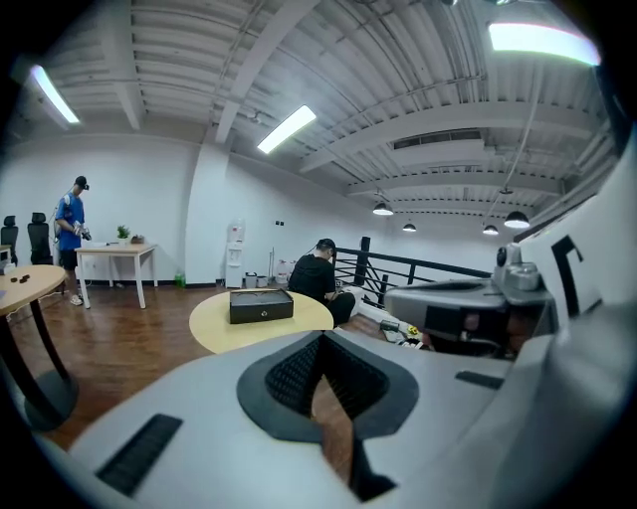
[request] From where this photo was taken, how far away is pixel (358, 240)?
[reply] 516.5 cm
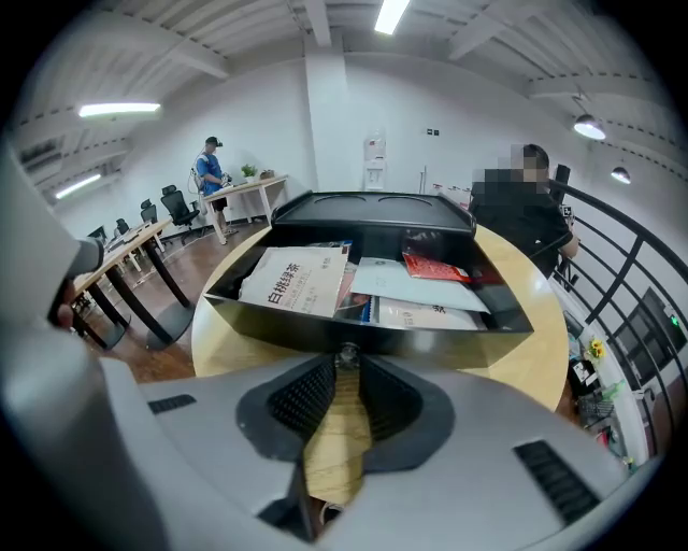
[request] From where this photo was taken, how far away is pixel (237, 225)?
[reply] 283.8 cm
